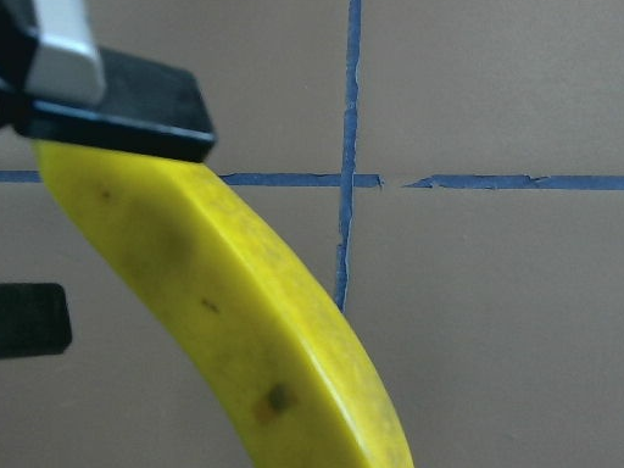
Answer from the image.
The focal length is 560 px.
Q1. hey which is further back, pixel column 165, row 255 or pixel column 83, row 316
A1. Pixel column 83, row 316.

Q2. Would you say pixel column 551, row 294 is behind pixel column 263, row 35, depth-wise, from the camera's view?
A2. No.

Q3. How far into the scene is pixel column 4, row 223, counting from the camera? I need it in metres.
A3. 0.439 m.

